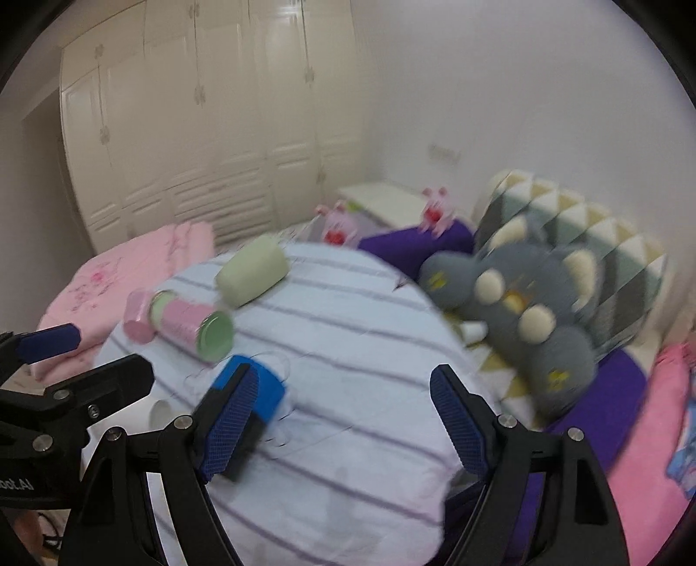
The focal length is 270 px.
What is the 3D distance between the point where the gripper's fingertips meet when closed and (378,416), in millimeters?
132

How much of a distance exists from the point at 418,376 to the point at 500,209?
0.773 m

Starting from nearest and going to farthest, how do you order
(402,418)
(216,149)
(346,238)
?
(402,418) → (346,238) → (216,149)

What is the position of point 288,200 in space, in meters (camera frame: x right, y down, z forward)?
(-0.429, -0.761, 1.968)

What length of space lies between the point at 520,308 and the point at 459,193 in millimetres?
845

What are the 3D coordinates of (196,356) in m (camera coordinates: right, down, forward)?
(-0.194, 0.077, 0.312)

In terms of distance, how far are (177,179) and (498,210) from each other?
1.964m

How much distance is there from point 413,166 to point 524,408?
1453 millimetres

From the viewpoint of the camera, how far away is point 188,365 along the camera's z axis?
0.300 meters

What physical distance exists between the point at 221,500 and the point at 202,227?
5.114 ft

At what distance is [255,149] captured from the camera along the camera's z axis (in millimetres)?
1654

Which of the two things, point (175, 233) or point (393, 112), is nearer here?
point (175, 233)

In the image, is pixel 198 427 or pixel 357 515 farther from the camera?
pixel 357 515

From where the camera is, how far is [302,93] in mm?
1525

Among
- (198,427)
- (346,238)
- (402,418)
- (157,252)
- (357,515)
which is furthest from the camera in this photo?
(157,252)

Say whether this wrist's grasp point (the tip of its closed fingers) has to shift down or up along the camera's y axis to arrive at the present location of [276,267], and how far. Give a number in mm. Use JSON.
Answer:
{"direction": "up", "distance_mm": 84}

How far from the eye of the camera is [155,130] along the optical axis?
1248mm

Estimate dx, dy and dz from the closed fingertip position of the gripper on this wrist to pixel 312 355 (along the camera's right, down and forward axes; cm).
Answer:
(-3.6, 3.0, 17.5)

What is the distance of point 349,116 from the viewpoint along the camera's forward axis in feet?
5.734

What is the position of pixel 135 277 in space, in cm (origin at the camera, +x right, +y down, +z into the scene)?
(-85.9, -8.4, 86.9)

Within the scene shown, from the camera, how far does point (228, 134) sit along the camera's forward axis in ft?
4.970

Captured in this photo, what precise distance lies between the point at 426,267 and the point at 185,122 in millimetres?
1834

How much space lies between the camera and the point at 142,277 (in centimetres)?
87.6

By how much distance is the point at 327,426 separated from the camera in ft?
0.757

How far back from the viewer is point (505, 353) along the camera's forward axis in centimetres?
63.0

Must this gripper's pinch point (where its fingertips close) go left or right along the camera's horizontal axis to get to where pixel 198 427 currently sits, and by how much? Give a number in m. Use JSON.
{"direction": "left", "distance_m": 0.047}

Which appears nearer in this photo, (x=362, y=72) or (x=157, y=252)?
(x=157, y=252)
